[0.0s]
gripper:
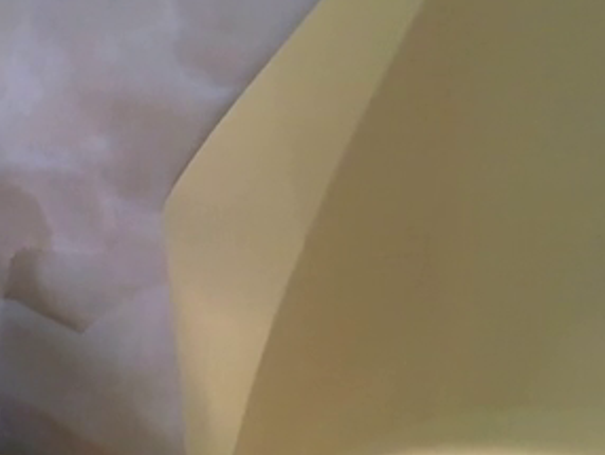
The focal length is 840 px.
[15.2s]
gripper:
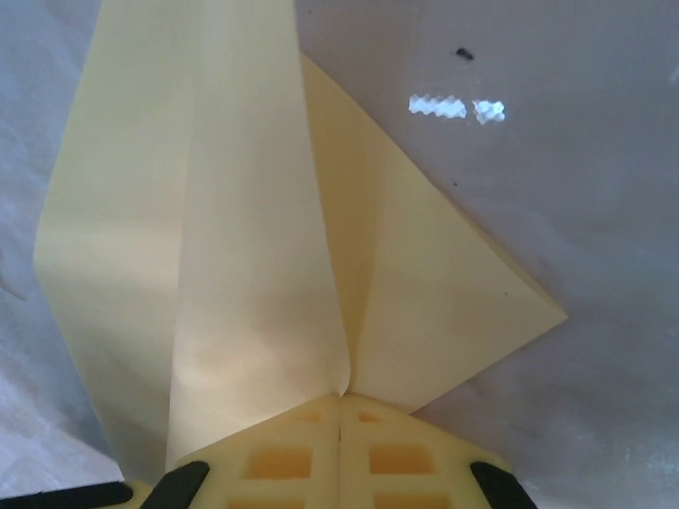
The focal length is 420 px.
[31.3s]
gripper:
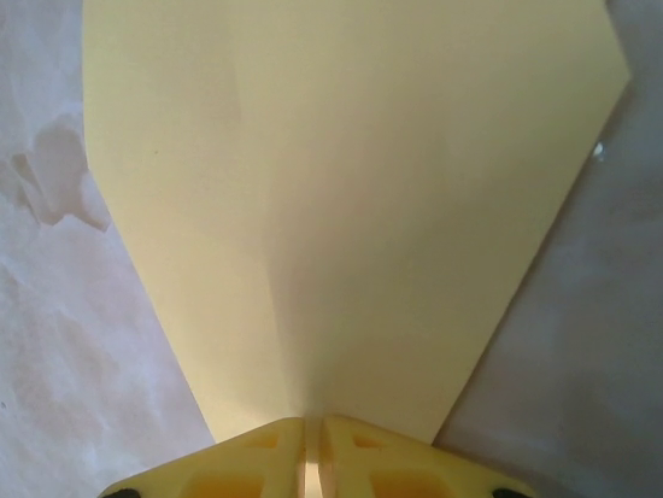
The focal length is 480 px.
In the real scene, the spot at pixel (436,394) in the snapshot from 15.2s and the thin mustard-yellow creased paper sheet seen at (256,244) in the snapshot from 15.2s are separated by five centimetres, point to point.
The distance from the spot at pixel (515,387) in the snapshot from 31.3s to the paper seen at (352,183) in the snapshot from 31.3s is four centimetres.
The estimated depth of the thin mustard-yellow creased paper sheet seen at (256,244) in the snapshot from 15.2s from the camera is eight centimetres.
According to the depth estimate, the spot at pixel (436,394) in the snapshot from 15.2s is eight centimetres from the camera.
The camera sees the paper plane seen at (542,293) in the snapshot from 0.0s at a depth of ten centimetres.
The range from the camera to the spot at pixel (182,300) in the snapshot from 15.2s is ten centimetres.
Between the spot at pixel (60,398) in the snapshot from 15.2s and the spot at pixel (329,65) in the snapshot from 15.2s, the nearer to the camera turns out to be the spot at pixel (329,65) in the snapshot from 15.2s.
